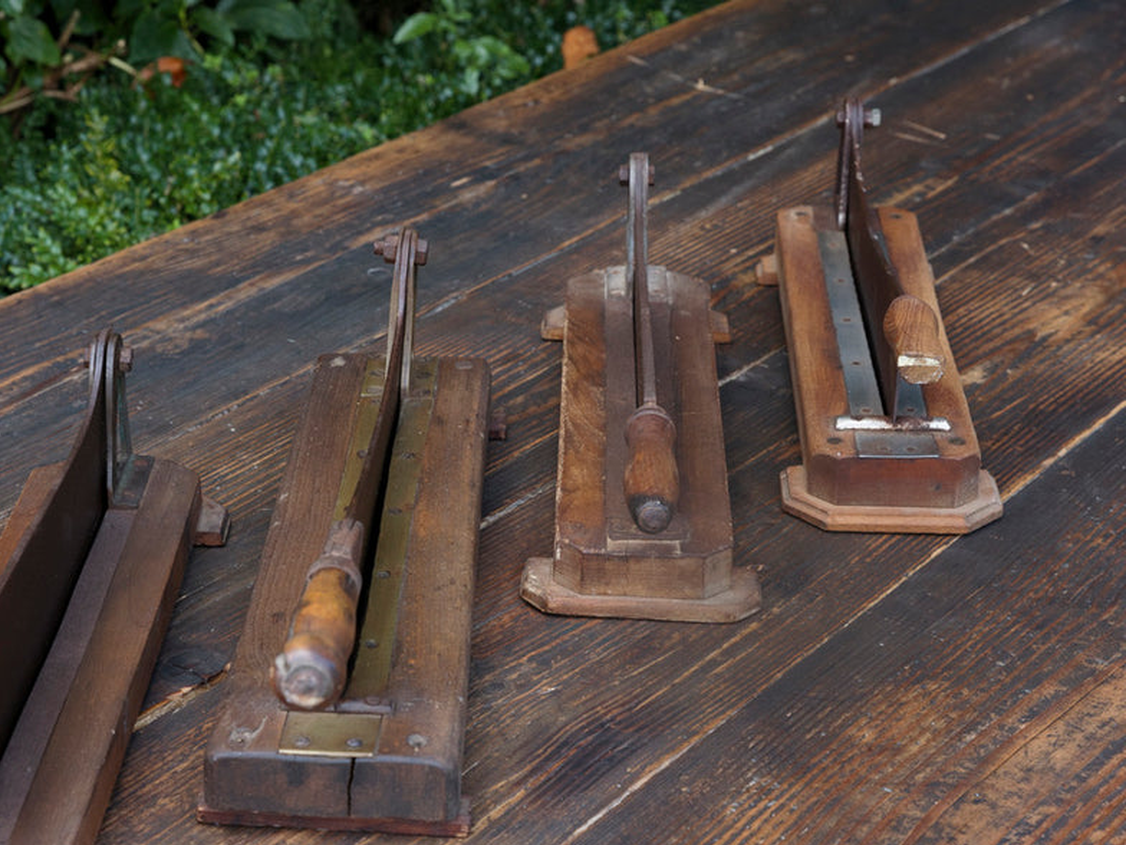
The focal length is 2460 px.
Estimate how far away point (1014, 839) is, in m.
1.334
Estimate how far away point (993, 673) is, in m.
1.452
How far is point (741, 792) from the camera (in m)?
1.373
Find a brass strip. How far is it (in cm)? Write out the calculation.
Position in the image: (394, 541)
Edge pixels: (365, 702), (430, 358)
Apparent span = √((430 - 365)² + (702 - 358)²) = 350 px
True span ≈ 21.3 cm
Depth = focal length · true span / apparent span = 2460 · 21.3 / 350 = 149.7 cm
